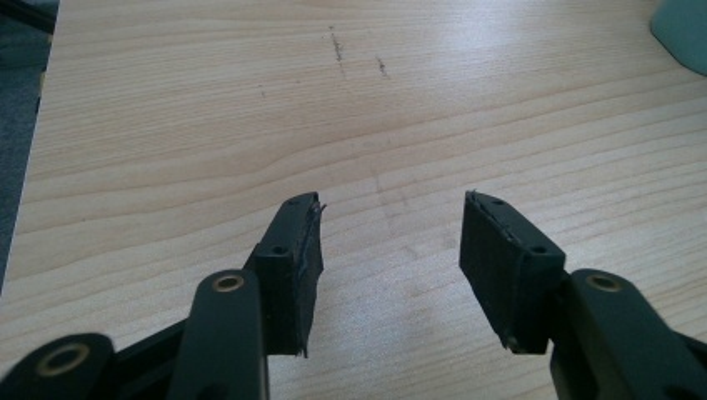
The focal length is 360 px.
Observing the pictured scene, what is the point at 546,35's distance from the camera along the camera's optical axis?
0.687ft

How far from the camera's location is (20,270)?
0.14 metres

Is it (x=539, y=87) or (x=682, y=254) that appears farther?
(x=539, y=87)

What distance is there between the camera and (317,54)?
19.8 centimetres

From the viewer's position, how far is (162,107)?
0.18 m

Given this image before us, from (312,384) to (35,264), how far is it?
118 mm

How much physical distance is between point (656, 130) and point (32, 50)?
1746mm

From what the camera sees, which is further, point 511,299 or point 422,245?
point 422,245

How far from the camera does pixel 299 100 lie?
182 mm

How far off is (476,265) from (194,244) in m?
0.11

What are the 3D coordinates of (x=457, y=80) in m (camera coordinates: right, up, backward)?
(0.055, 0.063, -0.191)

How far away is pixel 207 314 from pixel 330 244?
87 millimetres

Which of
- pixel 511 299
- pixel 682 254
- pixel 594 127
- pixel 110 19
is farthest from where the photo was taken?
pixel 110 19

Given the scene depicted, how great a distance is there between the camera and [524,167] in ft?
0.55

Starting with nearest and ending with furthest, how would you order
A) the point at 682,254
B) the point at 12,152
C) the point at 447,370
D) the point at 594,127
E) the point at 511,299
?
the point at 511,299 → the point at 447,370 → the point at 682,254 → the point at 594,127 → the point at 12,152

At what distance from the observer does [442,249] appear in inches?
5.77

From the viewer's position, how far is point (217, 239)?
14.7 cm

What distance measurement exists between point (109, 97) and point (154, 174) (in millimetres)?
56

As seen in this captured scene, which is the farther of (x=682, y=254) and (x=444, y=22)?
(x=444, y=22)

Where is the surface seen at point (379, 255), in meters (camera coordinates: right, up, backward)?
(0.010, -0.022, -0.145)

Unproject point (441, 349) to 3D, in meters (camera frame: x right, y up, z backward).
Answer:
(0.031, -0.053, -0.129)

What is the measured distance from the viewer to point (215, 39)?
202mm

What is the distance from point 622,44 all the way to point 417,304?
19.8cm
